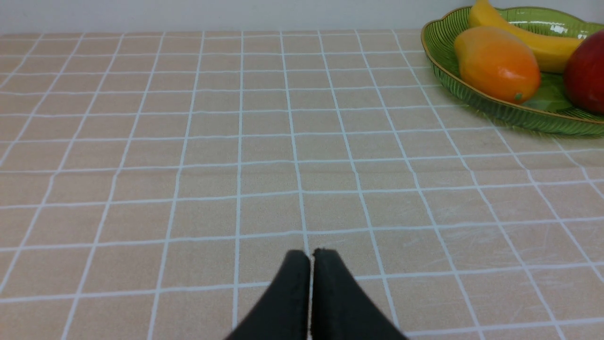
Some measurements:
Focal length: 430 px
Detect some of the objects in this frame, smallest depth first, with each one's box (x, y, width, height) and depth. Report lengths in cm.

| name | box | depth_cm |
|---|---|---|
| green bowl | [421, 7, 183, 130] | 43.5 |
| yellow banana | [469, 0, 114, 74] | 46.0 |

